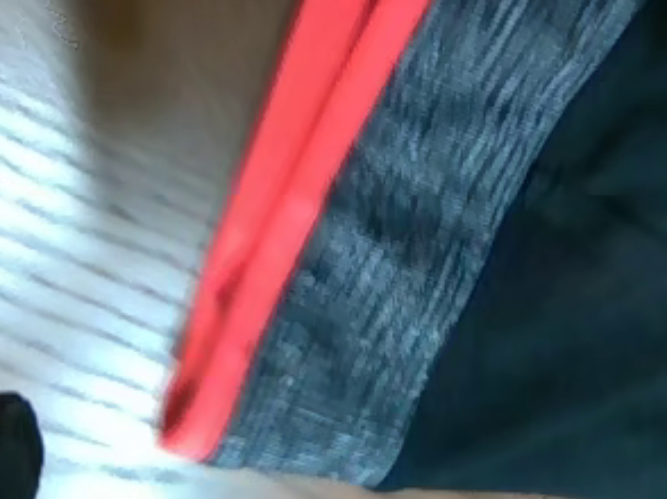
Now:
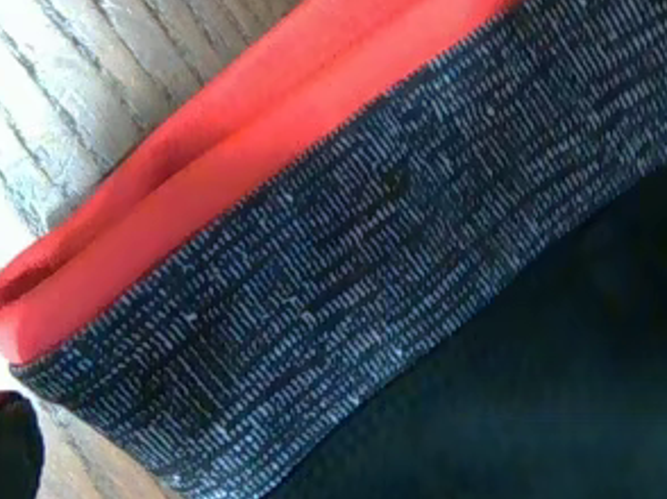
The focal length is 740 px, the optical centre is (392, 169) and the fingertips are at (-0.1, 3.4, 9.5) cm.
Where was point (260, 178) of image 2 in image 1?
[284, 280]
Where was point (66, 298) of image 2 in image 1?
[210, 410]
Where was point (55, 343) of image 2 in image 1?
[218, 438]
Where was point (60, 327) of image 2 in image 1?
[215, 428]
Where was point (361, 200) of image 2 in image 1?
[358, 255]
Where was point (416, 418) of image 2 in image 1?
[475, 370]
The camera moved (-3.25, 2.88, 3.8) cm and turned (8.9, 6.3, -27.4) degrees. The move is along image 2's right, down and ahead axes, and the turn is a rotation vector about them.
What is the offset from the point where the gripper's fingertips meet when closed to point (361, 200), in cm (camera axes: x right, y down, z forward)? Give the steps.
Match in image 1: (358, 255)
Lens distortion: small
With the camera's turn undone = (358, 255) rotated by (-8.9, -6.3, 27.4) degrees = (211, 326)
Shift in x = 211 − 361 = -150 px
Pixels from centre = 211 − 392 = -181 px
Depth = (focal length × move right − pixels from centre × move ahead) ÷ shift = (740 × (-3.25) − (-181) × 3.8) ÷ (-150) = (-2405 − (-687.8)) ÷ (-150) = -1717.2 ÷ (-150) = 11.4 cm
Right of the camera = (x − centre x) × depth ÷ focal length = (361 − 392) × 11.4 ÷ 740 = -0.5 cm
Down from the camera = (y − centre y) × depth ÷ focal length = (200 − 169) × 11.4 ÷ 740 = 0.5 cm
Offset = (right, down, depth) − fingertips = (-0.5, 0.5, 11.4) − (-0.1, 3.4, 9.5) = (-0.4, -2.9, 1.9) cm
Is that point where the fingertips would close? no
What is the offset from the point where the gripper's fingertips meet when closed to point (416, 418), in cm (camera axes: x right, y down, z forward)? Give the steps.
Match in image 1: (475, 370)
Lens distortion: small
With the camera's turn undone = (475, 370) rotated by (-8.9, -6.3, 27.4) degrees = (263, 493)
Shift in x = 263 − 416 = -153 px
Pixels from centre = 263 − 392 = -129 px
Depth = (focal length × move right − pixels from centre × move ahead) ÷ shift = (740 × (-3.25) − (-129) × 3.8) ÷ (-153) = (-2405 − (-490.2)) ÷ (-153) = -1914.8 ÷ (-153) = 12.5 cm
Right of the camera = (x − centre x) × depth ÷ focal length = (416 − 392) × 12.5 ÷ 740 = 0.4 cm
Down from the camera = (y − centre y) × depth ÷ focal length = (418 − 169) × 12.5 ÷ 740 = 4.2 cm
Offset = (right, down, depth) − fingertips = (0.4, 4.2, 12.5) − (-0.1, 3.4, 9.5) = (0.5, 0.8, 3.0) cm
Is that point where the fingertips would close? no
